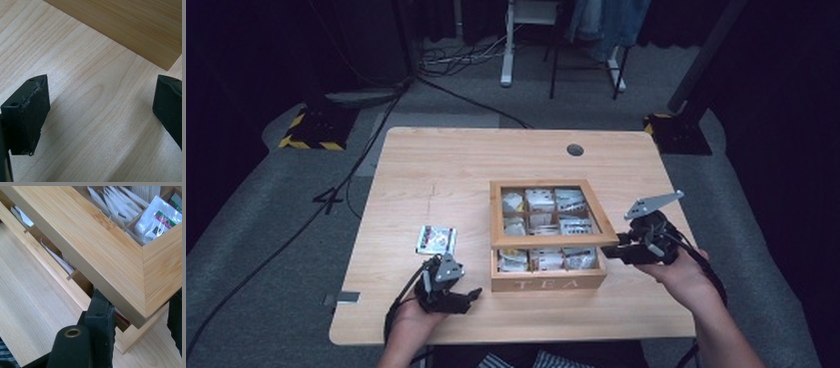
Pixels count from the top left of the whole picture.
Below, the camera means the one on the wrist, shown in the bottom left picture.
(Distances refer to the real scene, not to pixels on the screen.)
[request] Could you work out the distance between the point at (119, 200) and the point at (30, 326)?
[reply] 17.9 centimetres
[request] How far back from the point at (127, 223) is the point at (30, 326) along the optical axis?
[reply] 6.5 centimetres
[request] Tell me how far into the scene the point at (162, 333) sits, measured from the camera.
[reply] 21.4 centimetres
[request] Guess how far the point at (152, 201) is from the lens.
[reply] 18.4 centimetres
